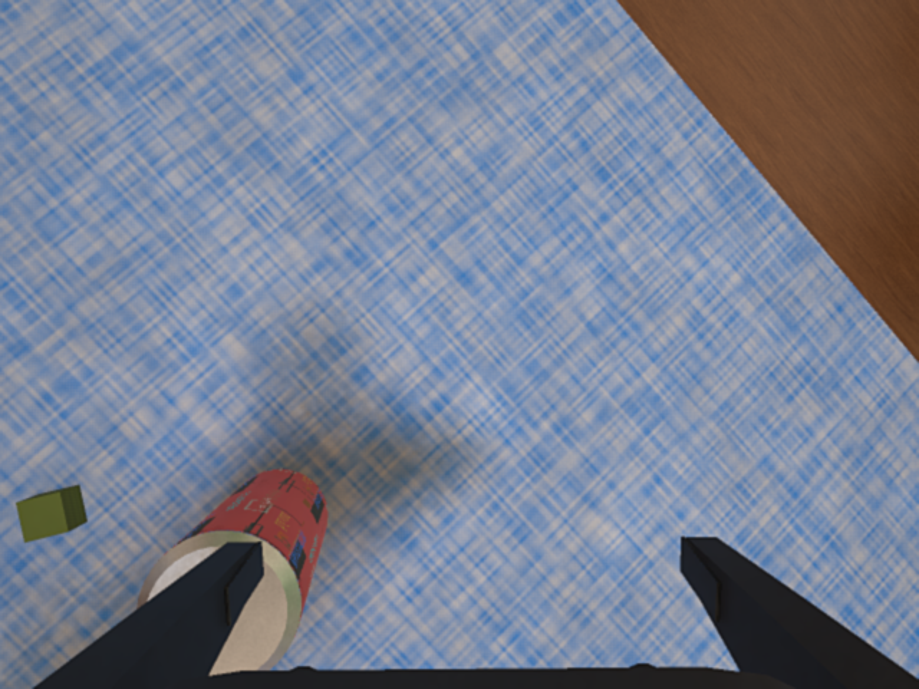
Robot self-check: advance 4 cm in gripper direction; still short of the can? yes
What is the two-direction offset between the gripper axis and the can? That's 6.3 cm left and 4.1 cm down.
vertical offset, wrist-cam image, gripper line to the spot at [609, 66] Moving 18.0 cm up aligns it.
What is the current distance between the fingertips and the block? It's 26.7 cm.
